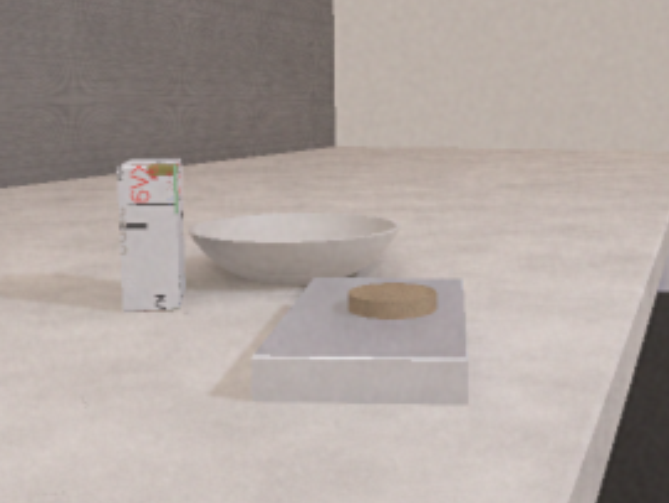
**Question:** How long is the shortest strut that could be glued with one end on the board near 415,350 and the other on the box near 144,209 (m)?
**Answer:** 0.061 meters.

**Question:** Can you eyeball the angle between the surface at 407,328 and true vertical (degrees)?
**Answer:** 88 degrees.

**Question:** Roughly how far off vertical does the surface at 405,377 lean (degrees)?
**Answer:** 0 degrees.

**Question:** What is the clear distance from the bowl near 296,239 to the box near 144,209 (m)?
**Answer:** 0.006 meters.

